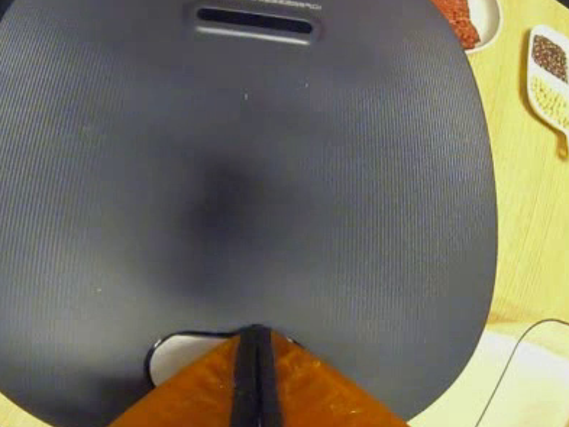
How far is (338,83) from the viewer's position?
6.69 inches

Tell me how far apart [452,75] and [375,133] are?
5.2cm

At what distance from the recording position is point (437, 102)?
0.179 metres

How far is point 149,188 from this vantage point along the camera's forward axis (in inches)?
5.92

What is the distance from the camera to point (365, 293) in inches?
6.38

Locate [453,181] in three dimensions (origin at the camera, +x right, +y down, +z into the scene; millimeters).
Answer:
(68, -13, 176)

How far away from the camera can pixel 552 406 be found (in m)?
0.384

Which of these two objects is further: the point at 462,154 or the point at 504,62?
the point at 504,62

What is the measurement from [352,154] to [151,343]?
0.104m

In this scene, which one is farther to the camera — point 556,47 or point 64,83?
point 556,47

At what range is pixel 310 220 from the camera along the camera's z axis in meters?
0.161

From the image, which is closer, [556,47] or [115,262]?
[115,262]

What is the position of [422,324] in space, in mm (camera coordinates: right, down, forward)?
(52, 48, 165)

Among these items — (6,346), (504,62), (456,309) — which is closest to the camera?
(6,346)

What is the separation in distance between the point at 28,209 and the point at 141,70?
0.229 feet

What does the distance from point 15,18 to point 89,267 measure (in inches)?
4.51

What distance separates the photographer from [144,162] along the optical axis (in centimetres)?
15.1

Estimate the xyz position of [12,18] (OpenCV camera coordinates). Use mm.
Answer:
(-107, -85, 144)

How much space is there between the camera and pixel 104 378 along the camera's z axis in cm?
14.0

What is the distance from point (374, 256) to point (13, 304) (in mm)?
127

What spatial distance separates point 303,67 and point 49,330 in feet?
0.465

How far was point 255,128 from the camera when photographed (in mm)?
161

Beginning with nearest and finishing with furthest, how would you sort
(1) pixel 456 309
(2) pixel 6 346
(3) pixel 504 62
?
(2) pixel 6 346
(1) pixel 456 309
(3) pixel 504 62
